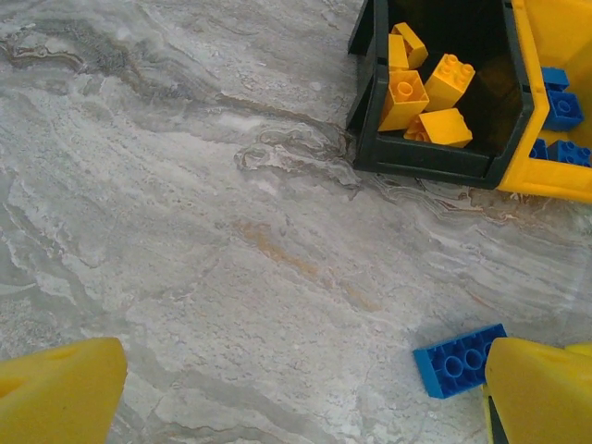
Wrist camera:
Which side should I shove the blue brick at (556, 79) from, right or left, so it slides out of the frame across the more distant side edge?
Right
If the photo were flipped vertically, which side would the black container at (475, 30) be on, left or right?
Right
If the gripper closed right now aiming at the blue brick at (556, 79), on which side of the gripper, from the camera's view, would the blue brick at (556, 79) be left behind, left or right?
Right
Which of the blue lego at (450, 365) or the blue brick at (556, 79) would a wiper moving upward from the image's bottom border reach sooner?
The blue lego
